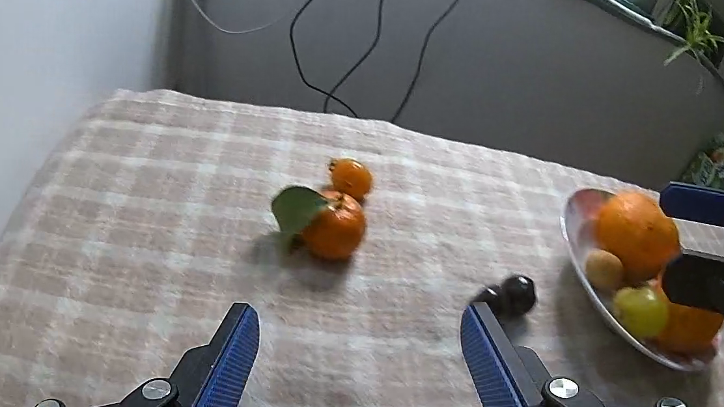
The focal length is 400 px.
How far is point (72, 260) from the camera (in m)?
0.17
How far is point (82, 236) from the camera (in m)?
0.18
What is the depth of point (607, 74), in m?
0.62
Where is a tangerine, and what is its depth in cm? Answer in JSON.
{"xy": [333, 236], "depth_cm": 21.1}
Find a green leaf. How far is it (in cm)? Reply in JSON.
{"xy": [293, 206], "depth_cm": 20.7}
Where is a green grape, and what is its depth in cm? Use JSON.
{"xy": [640, 309], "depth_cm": 19.2}
